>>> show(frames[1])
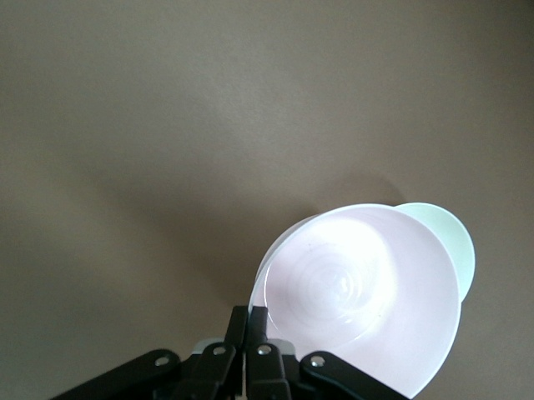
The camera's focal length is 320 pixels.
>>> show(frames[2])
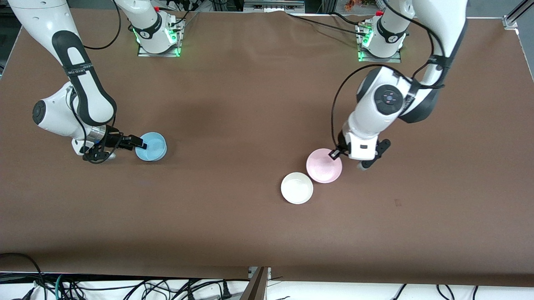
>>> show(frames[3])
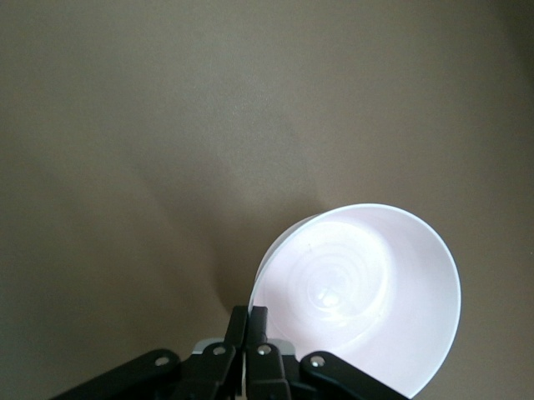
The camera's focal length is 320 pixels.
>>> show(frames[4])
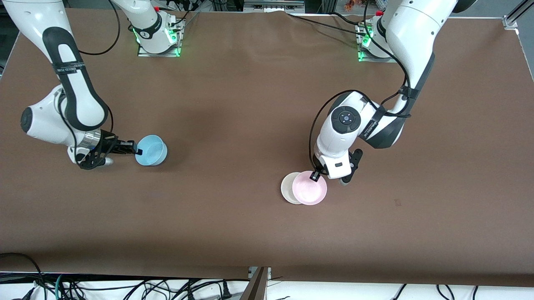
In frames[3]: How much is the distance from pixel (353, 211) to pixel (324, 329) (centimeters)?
8.2 centimetres
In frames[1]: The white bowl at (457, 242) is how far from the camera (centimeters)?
31.5 centimetres
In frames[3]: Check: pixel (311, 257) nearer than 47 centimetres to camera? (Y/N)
Y
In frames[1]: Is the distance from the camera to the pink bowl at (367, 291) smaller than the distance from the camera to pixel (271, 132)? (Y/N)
Y
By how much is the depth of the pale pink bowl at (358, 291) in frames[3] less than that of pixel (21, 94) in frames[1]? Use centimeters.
6.6 centimetres
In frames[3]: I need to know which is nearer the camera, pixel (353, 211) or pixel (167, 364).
pixel (167, 364)
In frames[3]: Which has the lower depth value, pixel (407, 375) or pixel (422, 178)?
pixel (407, 375)
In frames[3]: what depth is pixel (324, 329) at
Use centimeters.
20.7 centimetres
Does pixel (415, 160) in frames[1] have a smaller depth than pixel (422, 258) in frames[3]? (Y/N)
N
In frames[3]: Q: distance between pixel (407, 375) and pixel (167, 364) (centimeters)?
13.4 centimetres
